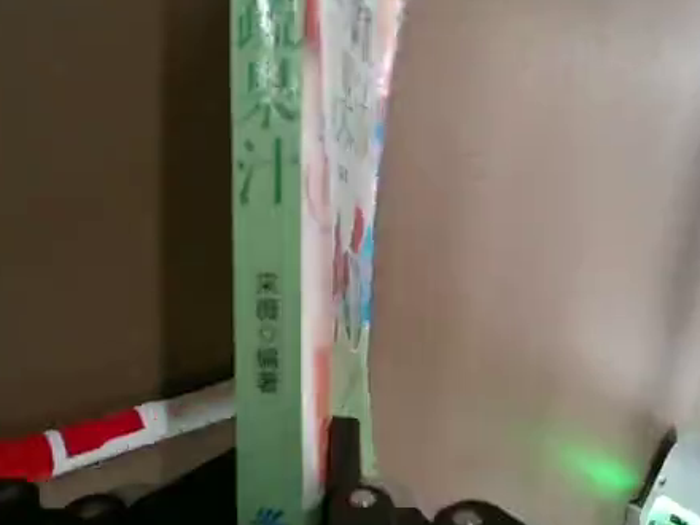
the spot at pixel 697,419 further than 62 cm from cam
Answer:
yes
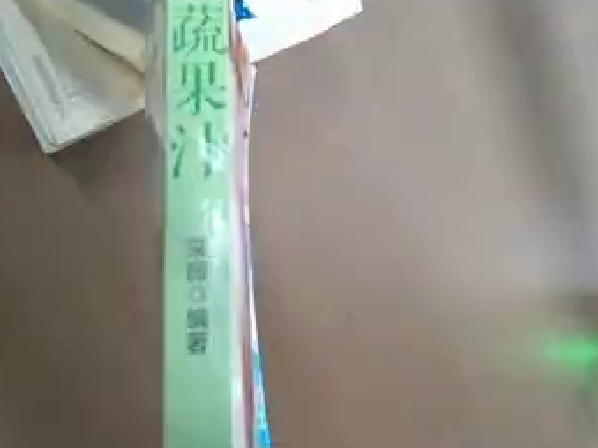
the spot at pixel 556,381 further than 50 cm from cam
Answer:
yes
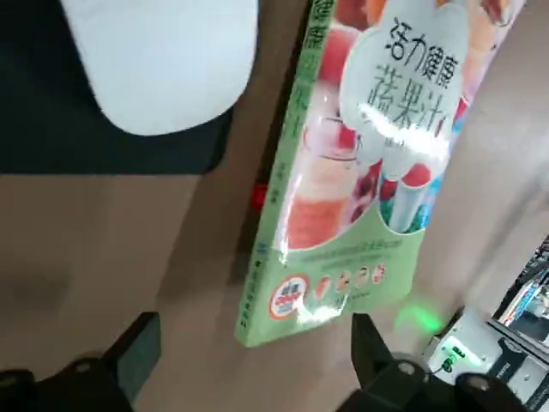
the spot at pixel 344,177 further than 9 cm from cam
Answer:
yes
